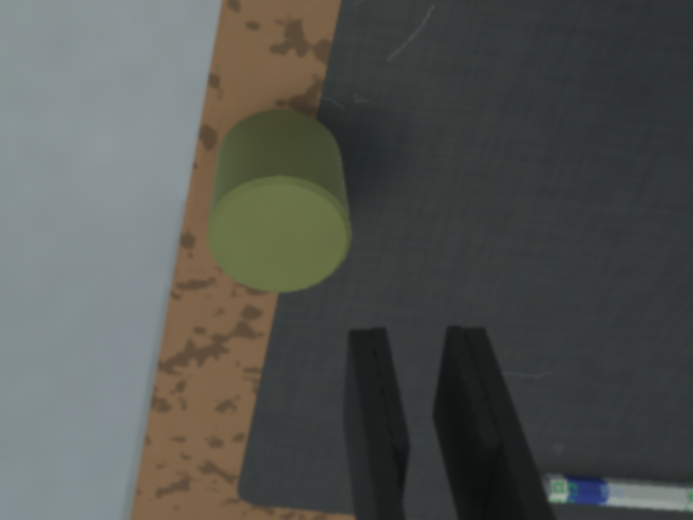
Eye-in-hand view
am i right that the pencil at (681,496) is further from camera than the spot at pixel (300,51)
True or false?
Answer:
True.
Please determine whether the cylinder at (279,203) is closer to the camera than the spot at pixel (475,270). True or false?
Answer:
True.
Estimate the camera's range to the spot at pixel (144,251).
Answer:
1326 mm.
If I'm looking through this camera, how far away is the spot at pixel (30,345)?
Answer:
1451 mm.
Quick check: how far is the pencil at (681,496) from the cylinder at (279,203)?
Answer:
229 mm.
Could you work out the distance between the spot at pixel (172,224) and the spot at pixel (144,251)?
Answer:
81 mm.
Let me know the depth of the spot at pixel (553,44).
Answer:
203 mm.
